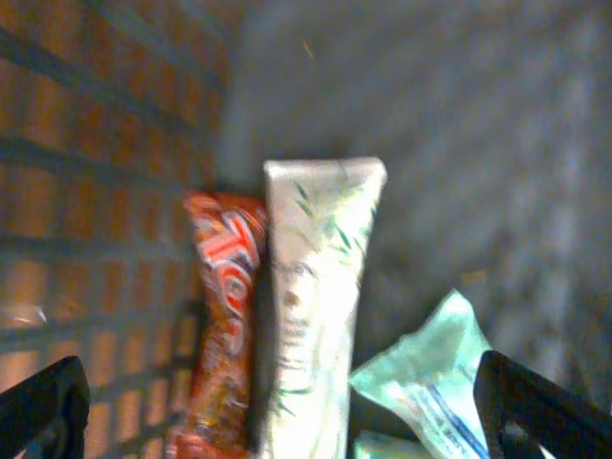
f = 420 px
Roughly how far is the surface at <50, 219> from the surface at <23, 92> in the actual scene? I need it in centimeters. 4.9 centimeters
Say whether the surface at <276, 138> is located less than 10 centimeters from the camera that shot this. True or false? False
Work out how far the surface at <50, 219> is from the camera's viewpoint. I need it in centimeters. 16.0 centimeters
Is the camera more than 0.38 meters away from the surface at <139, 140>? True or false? False
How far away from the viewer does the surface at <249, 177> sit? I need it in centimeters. 27.4 centimeters
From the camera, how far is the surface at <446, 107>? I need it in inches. 9.7 inches
